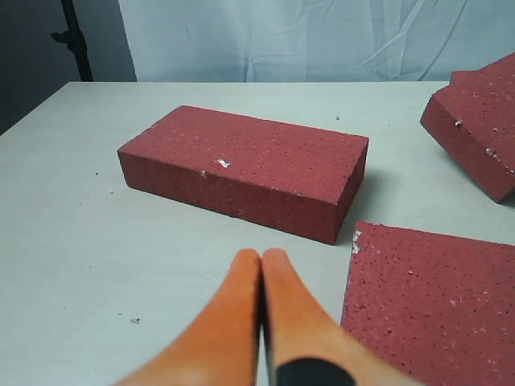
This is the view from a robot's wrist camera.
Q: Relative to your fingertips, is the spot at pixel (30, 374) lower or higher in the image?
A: In the image, the spot at pixel (30, 374) appears lower than the fingertips.
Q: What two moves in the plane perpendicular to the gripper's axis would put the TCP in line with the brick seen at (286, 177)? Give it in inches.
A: In gripper coordinates, pointing the fingers straight at the brick seen at (286, 177) calls for a shift of 1.0in to the right and 2.3in down.
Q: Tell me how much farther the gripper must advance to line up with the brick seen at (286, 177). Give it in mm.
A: Around 239mm to go.
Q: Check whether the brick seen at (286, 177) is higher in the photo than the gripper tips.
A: Yes.
